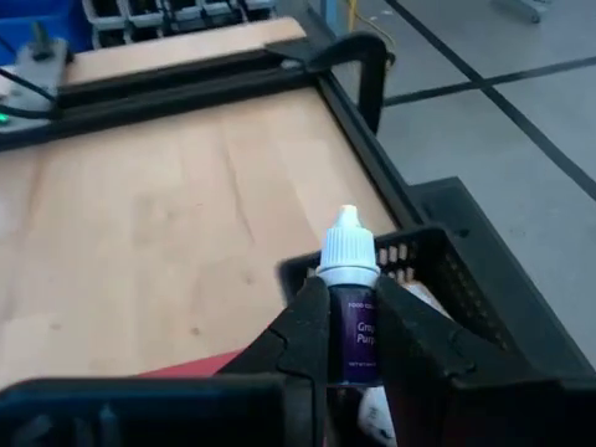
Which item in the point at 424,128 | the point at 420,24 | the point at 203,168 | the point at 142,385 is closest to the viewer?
the point at 142,385

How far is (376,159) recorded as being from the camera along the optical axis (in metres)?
0.351

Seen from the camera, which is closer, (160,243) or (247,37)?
(160,243)

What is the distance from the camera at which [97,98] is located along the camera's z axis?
1.472 ft

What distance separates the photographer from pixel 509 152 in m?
1.578

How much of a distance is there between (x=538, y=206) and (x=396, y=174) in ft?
4.249

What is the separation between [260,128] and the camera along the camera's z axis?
0.419 meters

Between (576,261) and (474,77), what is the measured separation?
112.9 centimetres

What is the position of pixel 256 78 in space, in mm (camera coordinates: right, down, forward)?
(-46, -161, 450)

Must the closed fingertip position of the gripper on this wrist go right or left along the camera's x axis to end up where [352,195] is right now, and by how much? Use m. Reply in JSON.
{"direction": "right", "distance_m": 0.033}

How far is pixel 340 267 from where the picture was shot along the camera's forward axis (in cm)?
10.6

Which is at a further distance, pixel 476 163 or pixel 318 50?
pixel 476 163

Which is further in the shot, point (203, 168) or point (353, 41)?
point (353, 41)

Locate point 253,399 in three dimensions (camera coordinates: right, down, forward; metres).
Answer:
(-0.004, 0.015, 0.035)

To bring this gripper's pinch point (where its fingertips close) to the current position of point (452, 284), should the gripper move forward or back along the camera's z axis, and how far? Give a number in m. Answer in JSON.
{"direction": "forward", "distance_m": 0.139}

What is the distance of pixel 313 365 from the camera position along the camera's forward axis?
0.204ft

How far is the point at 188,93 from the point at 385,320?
412 mm

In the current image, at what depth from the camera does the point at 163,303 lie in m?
0.293

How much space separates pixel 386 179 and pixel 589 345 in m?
1.063

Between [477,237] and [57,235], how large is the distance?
66.0 centimetres

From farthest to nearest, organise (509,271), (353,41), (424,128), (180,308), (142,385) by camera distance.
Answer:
(424,128), (509,271), (353,41), (180,308), (142,385)

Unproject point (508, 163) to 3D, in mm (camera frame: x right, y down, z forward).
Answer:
(821, -235, 1540)

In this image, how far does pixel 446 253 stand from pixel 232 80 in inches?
12.50

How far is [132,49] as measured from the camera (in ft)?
1.786

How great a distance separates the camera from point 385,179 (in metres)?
0.338

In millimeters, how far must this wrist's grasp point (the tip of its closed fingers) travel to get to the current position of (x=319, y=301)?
22

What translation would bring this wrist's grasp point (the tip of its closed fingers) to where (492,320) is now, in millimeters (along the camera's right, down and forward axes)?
(94, 35, 110)
